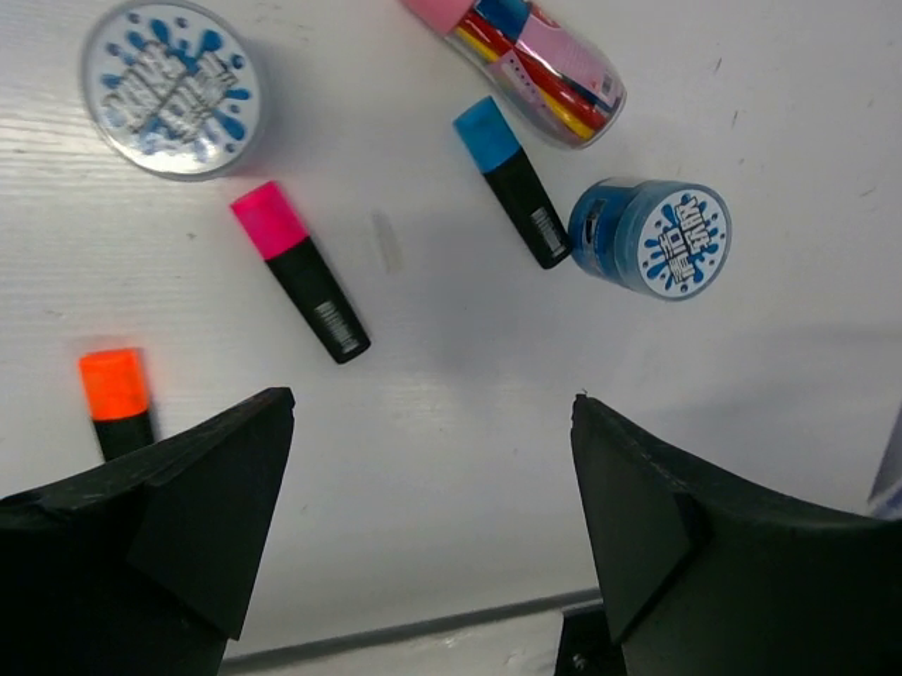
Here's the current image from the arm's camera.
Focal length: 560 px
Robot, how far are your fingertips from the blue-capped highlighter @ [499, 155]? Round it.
around 8 inches

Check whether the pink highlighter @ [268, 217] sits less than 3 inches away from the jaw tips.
nope

